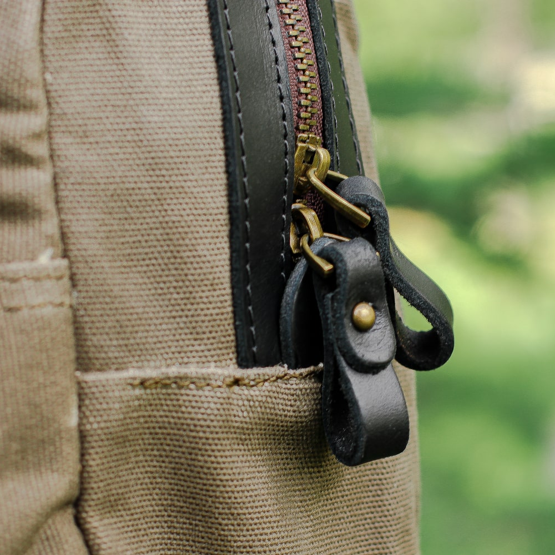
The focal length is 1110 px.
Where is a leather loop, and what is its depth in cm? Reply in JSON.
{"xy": [358, 359], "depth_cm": 24.2}
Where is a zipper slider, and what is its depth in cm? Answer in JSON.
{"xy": [318, 174], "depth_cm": 25.9}
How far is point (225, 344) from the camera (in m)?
0.250
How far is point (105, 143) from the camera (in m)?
0.242
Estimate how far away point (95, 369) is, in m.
0.244
